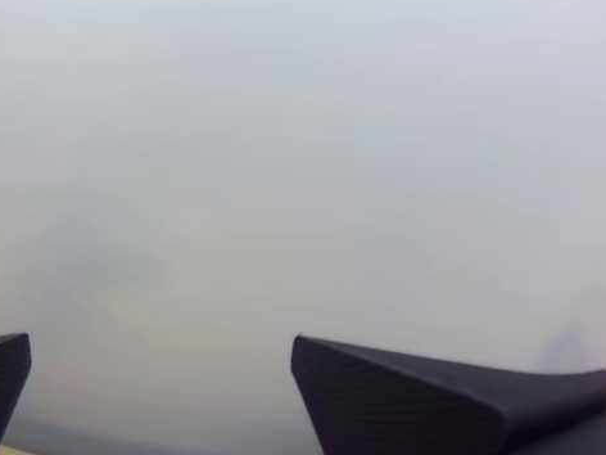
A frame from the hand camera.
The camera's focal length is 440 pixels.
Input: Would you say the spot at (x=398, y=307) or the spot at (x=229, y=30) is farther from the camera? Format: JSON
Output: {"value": "spot at (x=398, y=307)"}
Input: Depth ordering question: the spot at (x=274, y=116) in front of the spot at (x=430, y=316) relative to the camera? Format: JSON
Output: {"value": true}
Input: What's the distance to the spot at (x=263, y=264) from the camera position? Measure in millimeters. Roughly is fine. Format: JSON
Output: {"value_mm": 545}
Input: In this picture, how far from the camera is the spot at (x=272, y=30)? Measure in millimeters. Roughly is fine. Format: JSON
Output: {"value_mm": 438}
